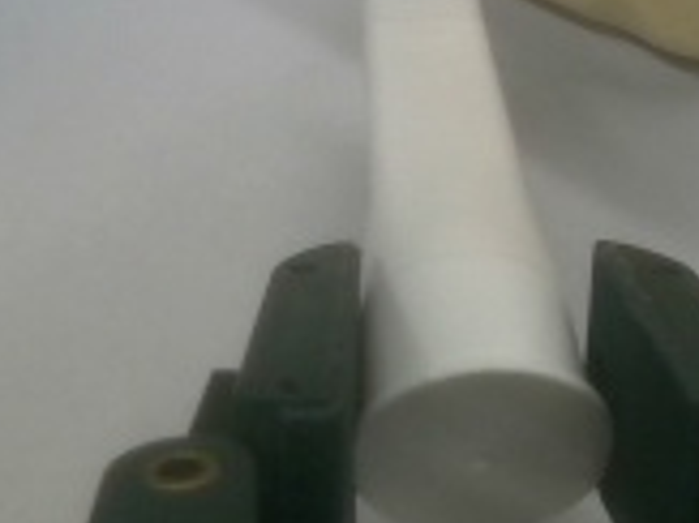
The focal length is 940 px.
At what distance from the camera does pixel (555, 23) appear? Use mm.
Approx. 190 millimeters.

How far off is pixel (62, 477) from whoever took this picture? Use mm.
Approx. 146 millimeters.

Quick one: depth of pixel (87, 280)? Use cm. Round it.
Approx. 17 centimeters.

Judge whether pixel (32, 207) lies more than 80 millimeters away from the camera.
Yes.

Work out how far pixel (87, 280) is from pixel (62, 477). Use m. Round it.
Approx. 0.04 meters.

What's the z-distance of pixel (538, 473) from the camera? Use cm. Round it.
Approx. 8 centimeters.

